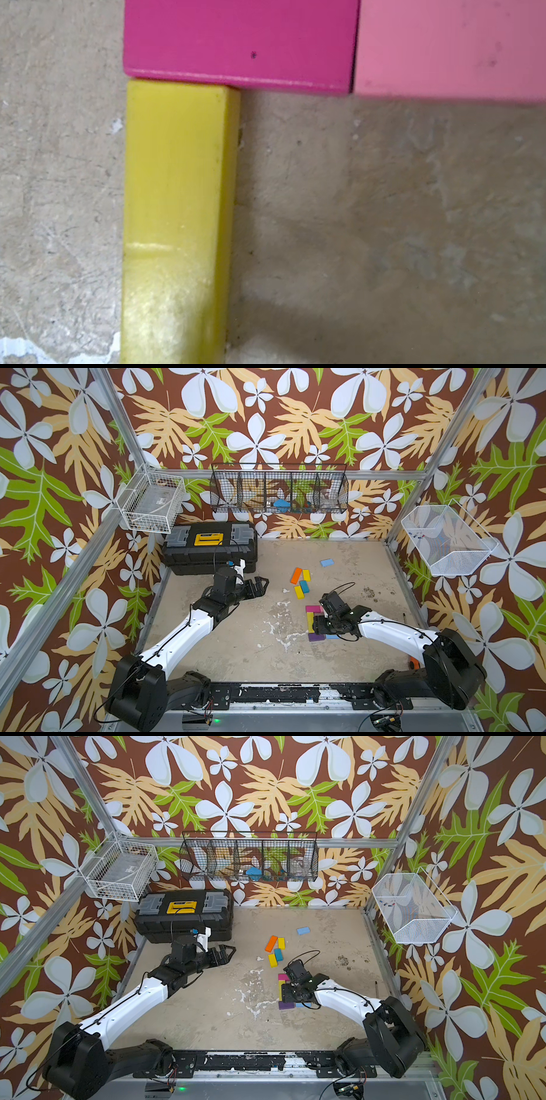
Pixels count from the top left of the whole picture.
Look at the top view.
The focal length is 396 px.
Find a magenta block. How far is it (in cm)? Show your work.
Pixel: (237, 23)
Edge pixels: (124, 18), (358, 27)
Apparent size = √((358 − 124)² + (27 − 18)²) = 234 px
Actual size ≈ 6.0 cm
Depth = focal length × actual size / apparent size = 396 × 6.0 / 234 = 10.2 cm
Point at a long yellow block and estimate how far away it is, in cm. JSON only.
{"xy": [177, 241], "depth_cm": 10.9}
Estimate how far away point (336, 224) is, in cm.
11.5
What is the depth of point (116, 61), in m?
0.122
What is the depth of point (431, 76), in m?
0.092
